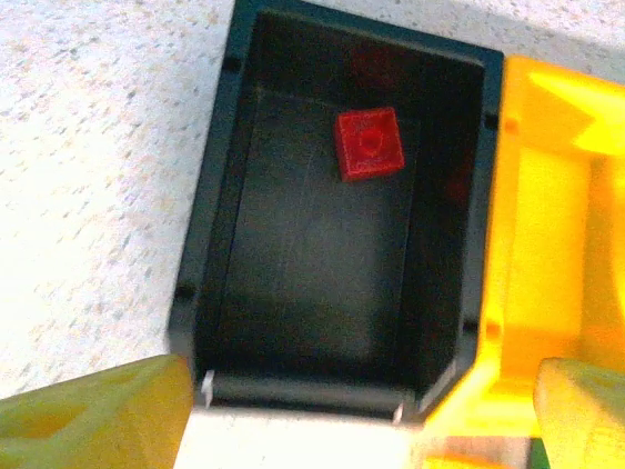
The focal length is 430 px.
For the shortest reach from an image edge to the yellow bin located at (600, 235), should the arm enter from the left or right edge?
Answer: right
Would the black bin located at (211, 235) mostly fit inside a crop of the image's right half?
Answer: no
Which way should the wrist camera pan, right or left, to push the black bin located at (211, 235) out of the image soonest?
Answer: right
